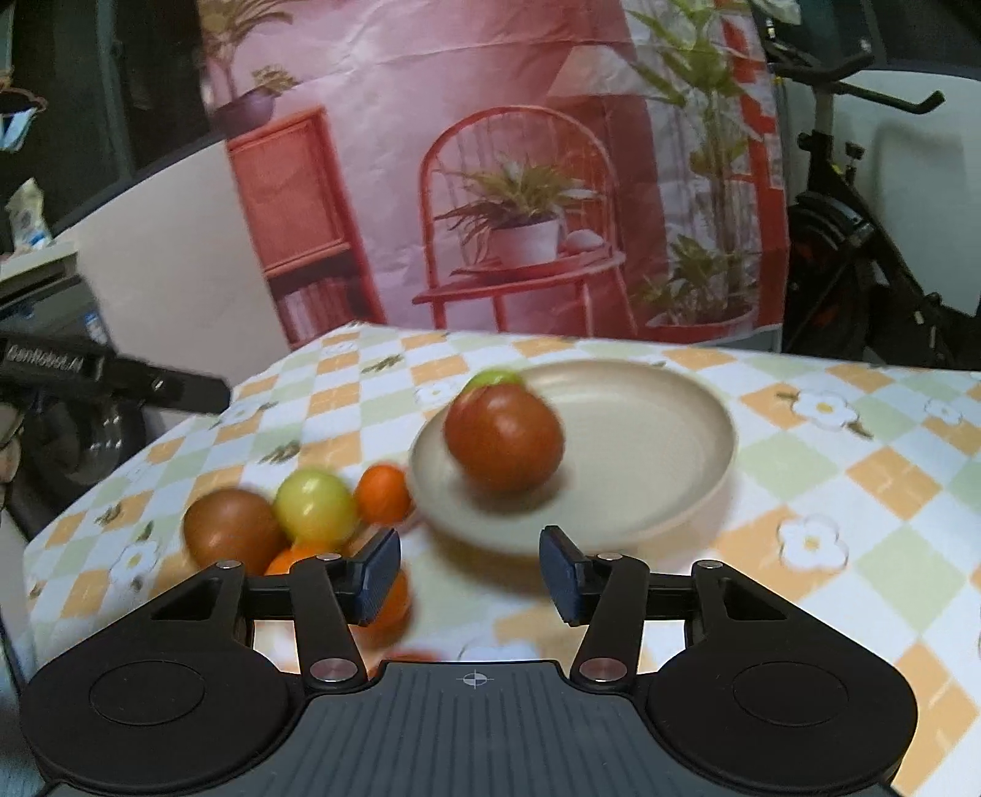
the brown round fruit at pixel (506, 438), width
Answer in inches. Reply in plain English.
Side to side, the width of the brown round fruit at pixel (506, 438) is about 2.6 inches.

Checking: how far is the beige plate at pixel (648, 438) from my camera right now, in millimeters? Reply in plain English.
The depth of the beige plate at pixel (648, 438) is 272 millimeters.

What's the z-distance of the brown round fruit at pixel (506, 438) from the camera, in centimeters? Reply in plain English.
The camera is separated from the brown round fruit at pixel (506, 438) by 22.9 centimeters.

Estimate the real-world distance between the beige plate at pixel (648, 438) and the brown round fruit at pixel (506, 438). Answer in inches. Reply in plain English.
Taking depth into account, the beige plate at pixel (648, 438) and the brown round fruit at pixel (506, 438) are 4.1 inches apart.

